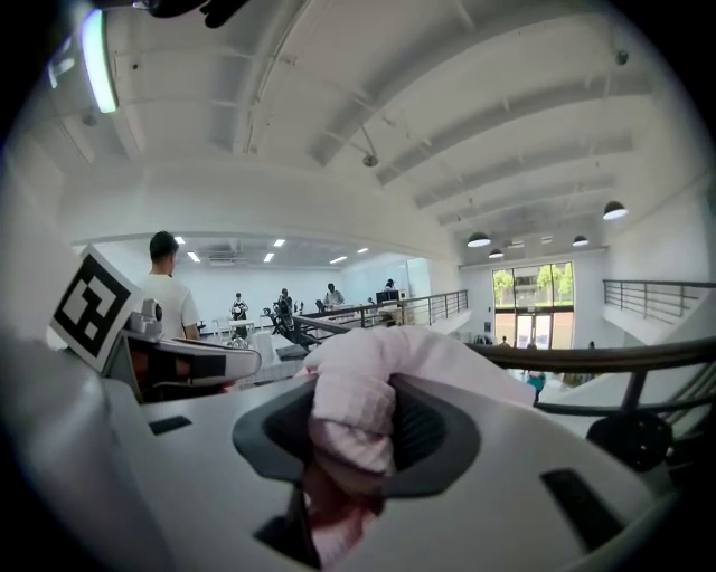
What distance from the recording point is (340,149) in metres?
2.08

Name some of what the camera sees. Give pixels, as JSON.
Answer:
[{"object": "white shirt", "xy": [169, 299]}]

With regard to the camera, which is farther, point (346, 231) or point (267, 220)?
point (346, 231)

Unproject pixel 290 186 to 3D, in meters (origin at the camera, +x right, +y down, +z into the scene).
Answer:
(-1.073, -1.564, 2.221)

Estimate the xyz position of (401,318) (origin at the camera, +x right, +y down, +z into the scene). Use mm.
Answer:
(980, 740, 4060)

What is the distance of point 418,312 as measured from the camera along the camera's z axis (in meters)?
4.55

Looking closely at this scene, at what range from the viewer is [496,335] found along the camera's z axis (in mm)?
5673

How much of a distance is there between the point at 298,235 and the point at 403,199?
2.94 metres

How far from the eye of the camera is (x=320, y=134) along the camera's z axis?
75.35 inches

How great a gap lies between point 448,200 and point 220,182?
473.7 centimetres

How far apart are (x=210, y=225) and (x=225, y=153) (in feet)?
3.43

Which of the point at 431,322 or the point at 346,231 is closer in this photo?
the point at 346,231

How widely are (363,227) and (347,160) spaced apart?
1.24 m

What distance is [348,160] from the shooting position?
2510mm

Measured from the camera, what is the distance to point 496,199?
3.59m

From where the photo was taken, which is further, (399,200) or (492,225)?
(492,225)

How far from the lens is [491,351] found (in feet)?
1.80

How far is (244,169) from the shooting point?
1.78 meters
